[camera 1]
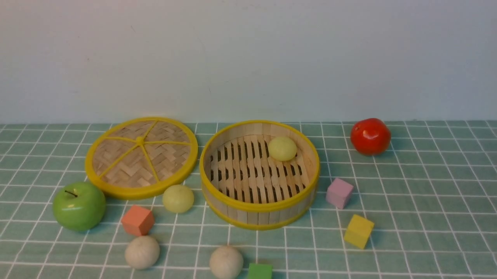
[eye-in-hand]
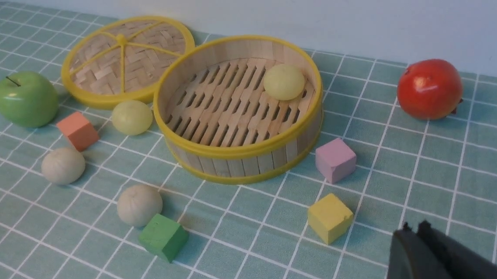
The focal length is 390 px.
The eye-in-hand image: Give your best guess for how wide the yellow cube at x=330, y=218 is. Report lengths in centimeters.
4.6 centimetres
